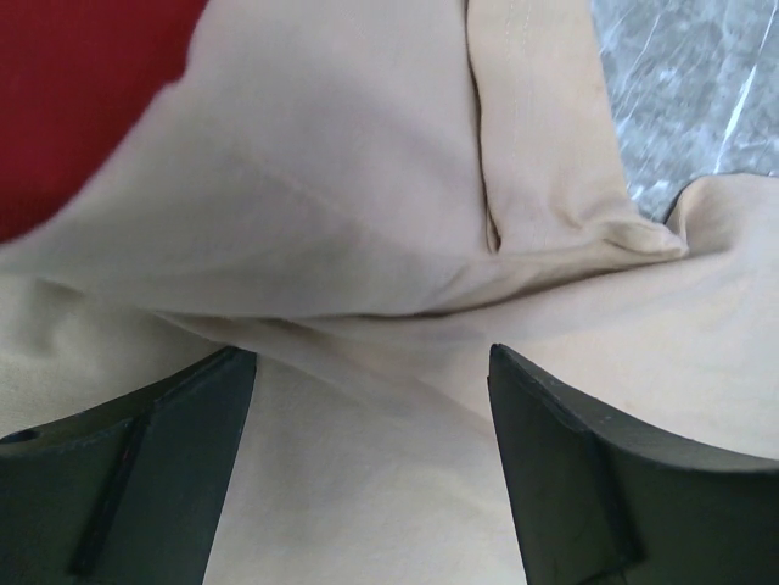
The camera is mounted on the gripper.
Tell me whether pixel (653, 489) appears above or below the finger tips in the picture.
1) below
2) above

1

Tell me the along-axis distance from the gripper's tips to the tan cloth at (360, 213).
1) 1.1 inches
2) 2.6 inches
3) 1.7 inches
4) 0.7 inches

1

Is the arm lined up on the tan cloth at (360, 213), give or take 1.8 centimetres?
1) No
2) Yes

1

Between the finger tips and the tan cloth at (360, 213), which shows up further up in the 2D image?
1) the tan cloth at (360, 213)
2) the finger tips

1

